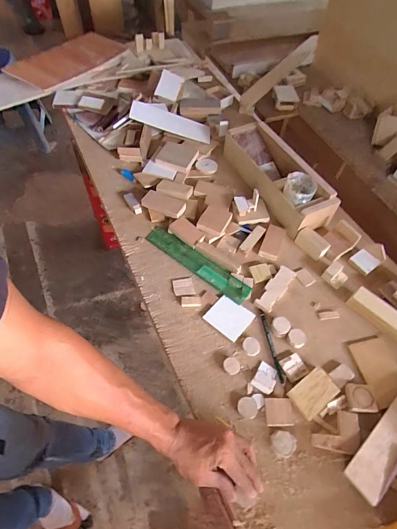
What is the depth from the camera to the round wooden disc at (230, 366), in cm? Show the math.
Opposite edges: (231, 357), (231, 375)
True span across the line of sight ≈ 3.2 cm
Span in the image = 375 - 357 = 18 px
Focal length ≈ 310 px
Distance from the camera = focal length × true span / span in the image = 310 × 3.2 / 18 = 55.1 cm
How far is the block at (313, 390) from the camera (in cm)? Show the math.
Opposite edges: (296, 408), (331, 378)
True span across the line of sight ≈ 7.7 cm
Span in the image = √((331 - 296)² + (408 - 378)²) = 46 px
Distance from the camera = focal length × true span / span in the image = 310 × 7.7 / 46 = 51.9 cm
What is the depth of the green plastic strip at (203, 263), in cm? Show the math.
Opposite edges: (151, 230), (246, 298)
True span across the line of sight ≈ 24.7 cm
Span in the image = √((246 - 151)² + (298 - 230)²) = 117 px
Distance from the camera = focal length × true span / span in the image = 310 × 24.7 / 117 = 65.4 cm
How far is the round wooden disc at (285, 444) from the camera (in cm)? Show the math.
Opposite edges: (283, 430), (283, 458)
True span across the line of sight ≈ 4.4 cm
Span in the image = 458 - 430 = 28 px
Distance from the camera = focal length × true span / span in the image = 310 × 4.4 / 28 = 48.7 cm
